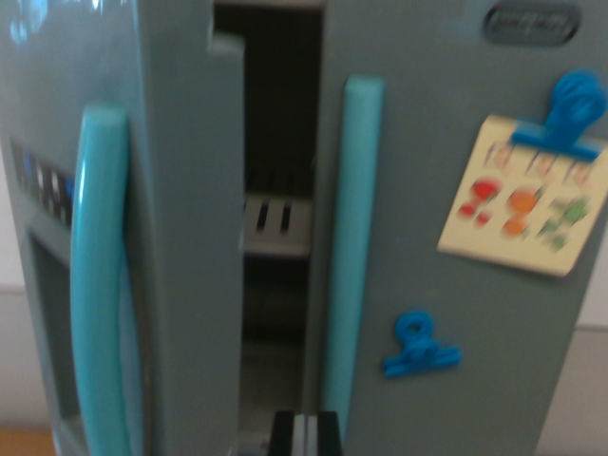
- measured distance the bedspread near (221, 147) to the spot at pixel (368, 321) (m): not found
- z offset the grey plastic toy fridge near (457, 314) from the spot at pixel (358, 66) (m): 0.054
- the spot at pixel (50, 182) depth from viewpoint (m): 0.280
